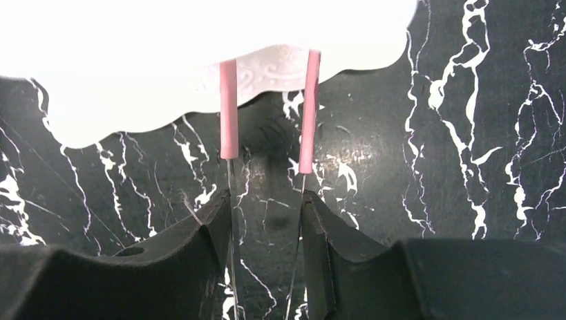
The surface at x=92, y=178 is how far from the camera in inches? The surface at x=92, y=178 sits about 9.5 inches away.
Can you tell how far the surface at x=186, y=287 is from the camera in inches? Close to 2.6 inches.
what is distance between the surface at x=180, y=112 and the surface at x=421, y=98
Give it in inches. Estimated: 7.0 inches.
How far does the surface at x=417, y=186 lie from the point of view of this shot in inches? 9.4 inches, roughly.
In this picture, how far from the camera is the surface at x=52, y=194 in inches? Roughly 9.6 inches from the viewpoint.
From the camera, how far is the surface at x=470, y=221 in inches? Its depth is about 9.7 inches.
